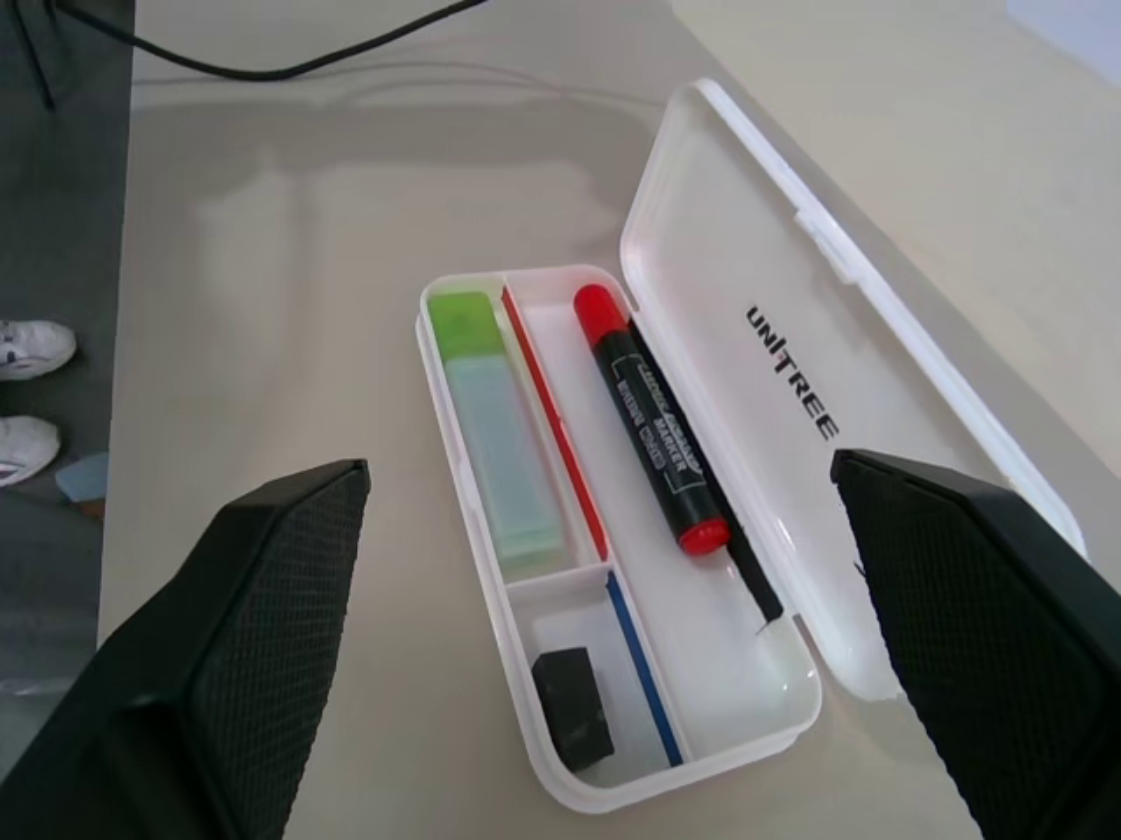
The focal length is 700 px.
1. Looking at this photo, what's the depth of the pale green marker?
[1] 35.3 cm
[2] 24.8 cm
[2]
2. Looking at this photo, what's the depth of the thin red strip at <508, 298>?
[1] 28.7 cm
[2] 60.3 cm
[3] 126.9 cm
[1]
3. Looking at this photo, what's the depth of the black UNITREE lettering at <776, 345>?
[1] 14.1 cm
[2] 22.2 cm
[2]
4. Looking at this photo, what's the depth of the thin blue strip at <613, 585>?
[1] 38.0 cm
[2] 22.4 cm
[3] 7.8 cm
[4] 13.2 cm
[2]
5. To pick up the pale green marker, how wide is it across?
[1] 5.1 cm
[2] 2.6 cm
[2]
